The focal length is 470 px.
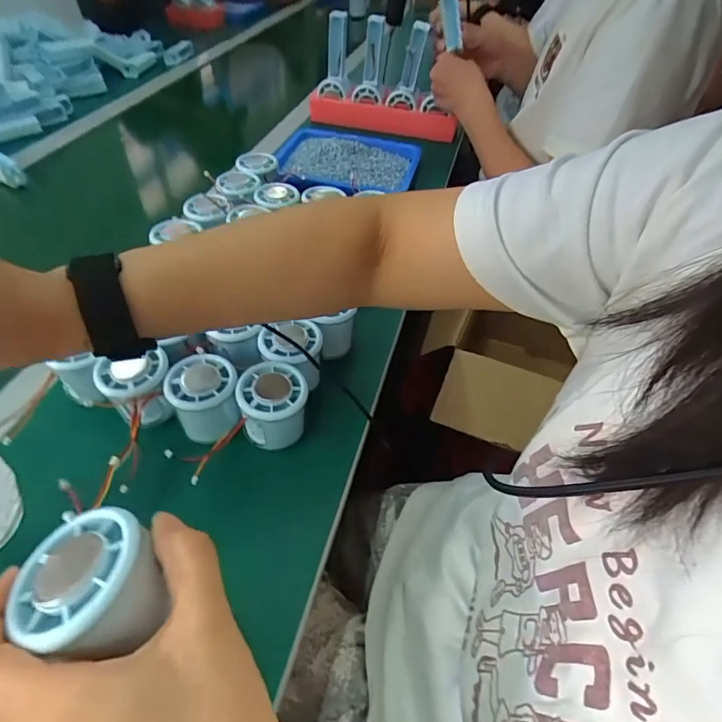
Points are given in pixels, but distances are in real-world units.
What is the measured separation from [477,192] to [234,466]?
11.77 inches

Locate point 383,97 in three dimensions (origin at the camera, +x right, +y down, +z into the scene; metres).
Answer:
(0.040, -0.473, 0.835)

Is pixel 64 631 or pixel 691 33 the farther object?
pixel 691 33

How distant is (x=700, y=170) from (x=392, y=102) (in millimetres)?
758

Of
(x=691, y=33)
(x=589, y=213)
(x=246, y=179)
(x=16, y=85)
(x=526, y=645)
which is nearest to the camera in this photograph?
(x=589, y=213)

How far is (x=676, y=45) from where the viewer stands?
18.52 inches

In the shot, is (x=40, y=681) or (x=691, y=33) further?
(x=691, y=33)

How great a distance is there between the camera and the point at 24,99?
799mm

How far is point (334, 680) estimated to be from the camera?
0.397 meters

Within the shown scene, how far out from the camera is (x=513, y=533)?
0.994 ft

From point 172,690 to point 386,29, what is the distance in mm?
947

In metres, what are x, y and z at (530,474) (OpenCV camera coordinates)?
(0.102, 0.069, 0.281)

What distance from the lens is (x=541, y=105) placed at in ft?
2.059

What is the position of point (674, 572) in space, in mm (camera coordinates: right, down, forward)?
(122, 82, 180)

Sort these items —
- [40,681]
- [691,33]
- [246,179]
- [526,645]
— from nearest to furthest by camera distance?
[40,681] < [526,645] < [691,33] < [246,179]

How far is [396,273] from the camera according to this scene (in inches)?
12.48

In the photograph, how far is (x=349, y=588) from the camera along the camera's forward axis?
483 mm

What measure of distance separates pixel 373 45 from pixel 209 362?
0.707 metres

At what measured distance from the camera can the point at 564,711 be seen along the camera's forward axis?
21.6 cm

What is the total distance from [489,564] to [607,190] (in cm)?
25.4

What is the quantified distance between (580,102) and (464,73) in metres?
0.283

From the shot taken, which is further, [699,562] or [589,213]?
[589,213]

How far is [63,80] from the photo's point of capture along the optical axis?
93.5 centimetres
